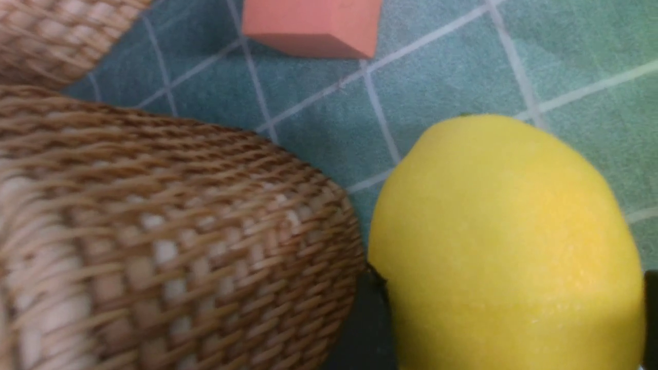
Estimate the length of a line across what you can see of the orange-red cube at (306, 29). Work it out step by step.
Actual size ≈ 5.1 cm
Edge pixels: (241, 29), (377, 29)
Apparent size = 377 - 241 = 136 px
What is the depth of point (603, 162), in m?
0.145
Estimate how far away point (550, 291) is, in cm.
9.1
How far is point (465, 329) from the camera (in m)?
0.096
